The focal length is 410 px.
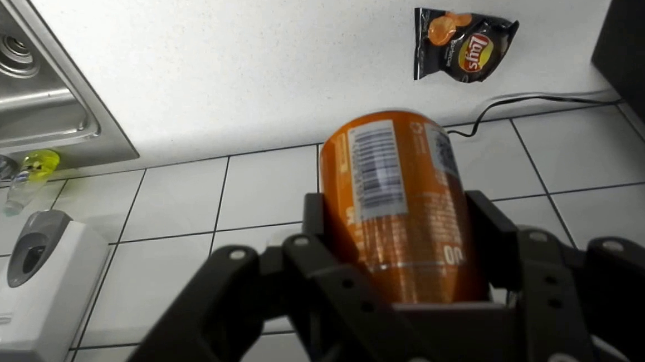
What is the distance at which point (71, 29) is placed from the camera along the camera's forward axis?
68.0 centimetres

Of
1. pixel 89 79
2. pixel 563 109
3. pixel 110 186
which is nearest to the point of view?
pixel 89 79

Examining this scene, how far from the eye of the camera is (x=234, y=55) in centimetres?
72.3

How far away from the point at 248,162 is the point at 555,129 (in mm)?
635

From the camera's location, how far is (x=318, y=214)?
147 mm

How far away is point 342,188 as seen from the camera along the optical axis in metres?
0.148

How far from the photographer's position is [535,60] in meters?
0.742

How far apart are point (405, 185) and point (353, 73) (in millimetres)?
650

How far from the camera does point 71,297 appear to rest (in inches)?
26.85

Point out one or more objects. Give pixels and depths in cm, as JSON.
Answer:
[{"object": "can", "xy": [388, 186], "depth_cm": 13.9}]

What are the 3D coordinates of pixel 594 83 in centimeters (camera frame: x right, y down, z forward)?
(52.2, -18.9, 78.3)

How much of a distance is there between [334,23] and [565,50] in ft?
1.377

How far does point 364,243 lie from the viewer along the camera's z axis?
133 millimetres

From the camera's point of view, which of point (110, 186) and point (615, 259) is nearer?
point (615, 259)

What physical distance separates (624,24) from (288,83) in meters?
0.564

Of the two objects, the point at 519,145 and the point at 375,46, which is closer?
the point at 375,46

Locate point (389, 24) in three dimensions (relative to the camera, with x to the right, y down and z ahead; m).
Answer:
(0.113, -0.266, 0.682)

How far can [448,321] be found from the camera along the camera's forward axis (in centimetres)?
9.3
